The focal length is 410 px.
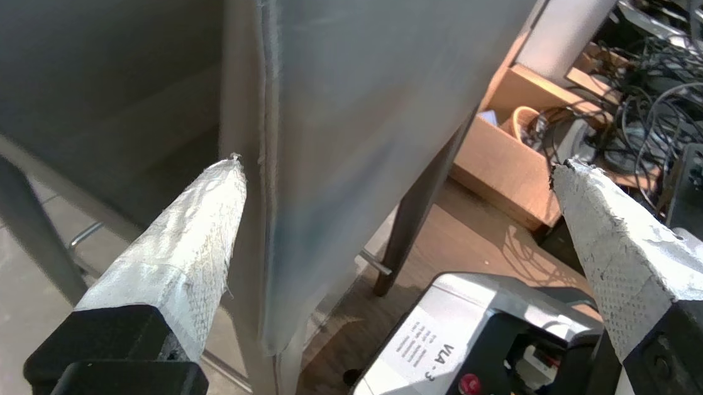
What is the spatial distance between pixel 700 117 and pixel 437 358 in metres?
0.780

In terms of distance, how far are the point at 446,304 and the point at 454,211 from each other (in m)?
0.498

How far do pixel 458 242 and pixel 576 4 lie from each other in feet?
2.131

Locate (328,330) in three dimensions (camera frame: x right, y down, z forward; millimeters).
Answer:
(-43, 263, 810)

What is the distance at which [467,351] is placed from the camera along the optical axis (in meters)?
0.576

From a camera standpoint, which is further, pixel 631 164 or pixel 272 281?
pixel 631 164

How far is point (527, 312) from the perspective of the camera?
63.3cm

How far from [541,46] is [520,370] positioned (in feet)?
2.776

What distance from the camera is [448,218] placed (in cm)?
105.7

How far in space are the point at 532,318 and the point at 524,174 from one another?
38.1 cm

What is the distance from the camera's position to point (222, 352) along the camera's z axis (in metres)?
0.762

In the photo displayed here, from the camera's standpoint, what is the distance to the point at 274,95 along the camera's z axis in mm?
121

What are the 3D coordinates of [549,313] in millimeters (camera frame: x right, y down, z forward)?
(318, 186, 641)

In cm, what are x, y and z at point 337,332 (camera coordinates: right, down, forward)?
(-2.6, 26.7, 81.2)

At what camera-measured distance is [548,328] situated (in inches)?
24.68

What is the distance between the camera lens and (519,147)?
91.3 centimetres

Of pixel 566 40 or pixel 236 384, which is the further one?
pixel 566 40

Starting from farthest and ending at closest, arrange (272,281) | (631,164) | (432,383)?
(631,164) → (432,383) → (272,281)

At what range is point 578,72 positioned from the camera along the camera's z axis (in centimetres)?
100.4

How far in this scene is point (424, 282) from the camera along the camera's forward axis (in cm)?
92.4

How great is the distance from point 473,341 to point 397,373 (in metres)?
0.126

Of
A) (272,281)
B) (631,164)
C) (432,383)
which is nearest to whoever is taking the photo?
(272,281)

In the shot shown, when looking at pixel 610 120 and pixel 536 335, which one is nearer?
pixel 536 335
